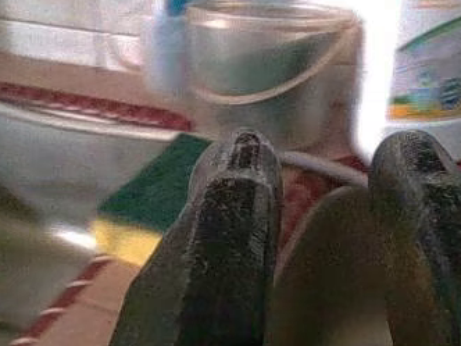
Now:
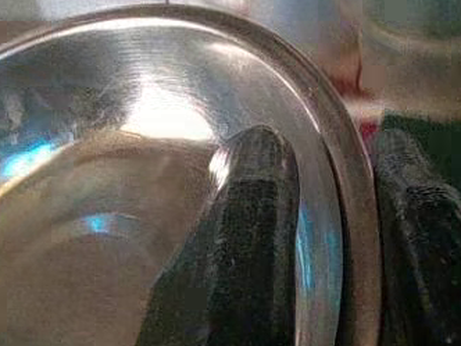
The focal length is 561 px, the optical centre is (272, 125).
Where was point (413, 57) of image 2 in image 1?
[213, 105]
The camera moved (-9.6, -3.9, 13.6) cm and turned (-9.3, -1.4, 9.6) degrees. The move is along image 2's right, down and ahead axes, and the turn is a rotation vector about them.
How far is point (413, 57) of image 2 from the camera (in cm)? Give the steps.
In image 1: (213, 105)
Lens distortion: small
Corrected for the turn = (213, 105) rotated by (9.3, 1.4, -9.6) degrees = (216, 22)
Shift in x = 216 − 413 = -197 px
Pixels from centre = 216 − 272 = -56 px
Depth = (focal length × move right − pixels from centre × move ahead) ÷ shift = (561 × (-9.6) − (-56) × 13.6) ÷ (-197) = (-5385.6 − (-761.6)) ÷ (-197) = -4624 ÷ (-197) = 23.5 cm
